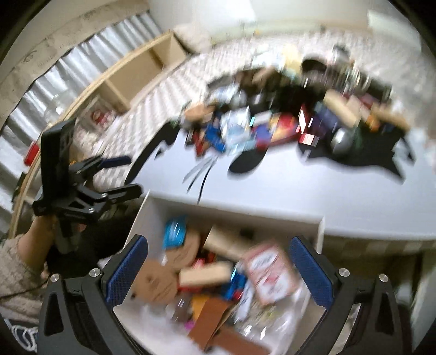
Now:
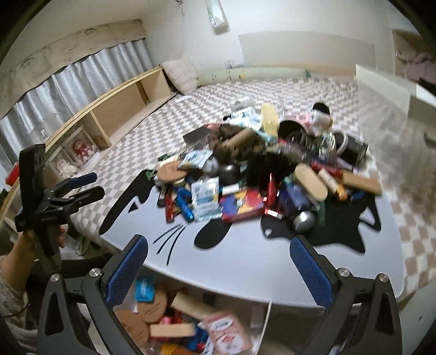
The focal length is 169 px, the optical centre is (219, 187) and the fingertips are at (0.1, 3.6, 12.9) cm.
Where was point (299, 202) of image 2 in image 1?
[333, 123]
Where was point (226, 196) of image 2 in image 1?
[258, 126]
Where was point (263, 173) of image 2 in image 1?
[292, 104]
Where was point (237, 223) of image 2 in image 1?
[272, 150]
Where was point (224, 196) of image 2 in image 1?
[255, 127]
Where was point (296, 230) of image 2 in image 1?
[334, 153]
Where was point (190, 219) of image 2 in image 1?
[221, 150]
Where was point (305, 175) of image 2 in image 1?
[336, 100]
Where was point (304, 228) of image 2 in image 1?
[343, 149]
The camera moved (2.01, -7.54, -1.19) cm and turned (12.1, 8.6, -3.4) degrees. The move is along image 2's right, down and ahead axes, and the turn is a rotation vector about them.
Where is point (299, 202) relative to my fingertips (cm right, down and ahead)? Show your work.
In image 1: (333, 123)
Lens distortion: too large to triangulate
Depth by eye ≈ 28.2 cm
Right of the camera ≈ 14.4 cm
Down from the camera ≈ 2.7 cm
Offset = (right, down, depth) - fingertips = (14.4, 2.7, 28.2) - (0.1, 3.6, 12.9) = (14.3, -0.9, 15.3) cm
Is that point where the fingertips would close? no
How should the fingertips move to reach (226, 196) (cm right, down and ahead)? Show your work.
In image 1: (258, 126)
Lens distortion: too large to triangulate
Depth by eye ≈ 38.0 cm
Right of the camera = (x - centre x) · depth / focal length = (226 - 219) · 38.0 / 169 = 1.6 cm
Down from the camera = (y - centre y) · depth / focal length = (196 - 187) · 38.0 / 169 = 2.0 cm
Offset = (right, down, depth) - fingertips = (1.6, 2.0, 38.0) - (0.1, 3.6, 12.9) = (1.5, -1.6, 25.1) cm
Is that point where the fingertips would close? no
